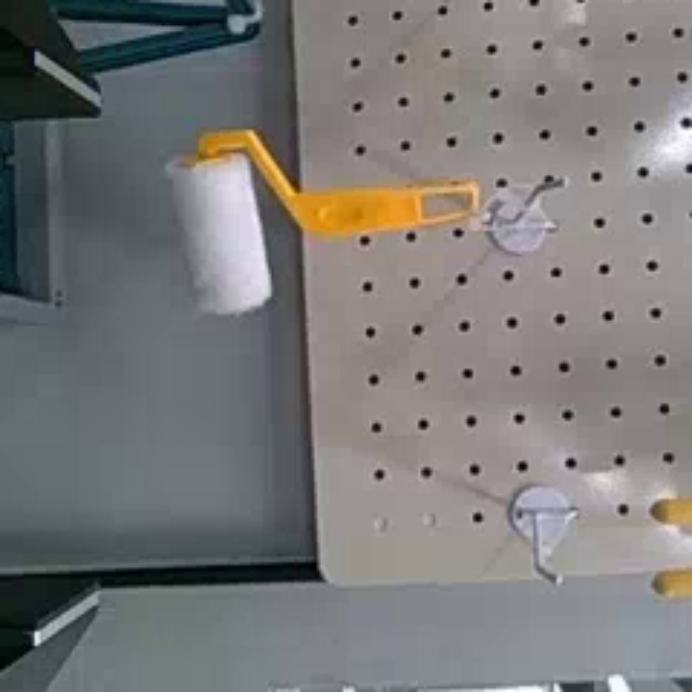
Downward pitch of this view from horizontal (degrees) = 81
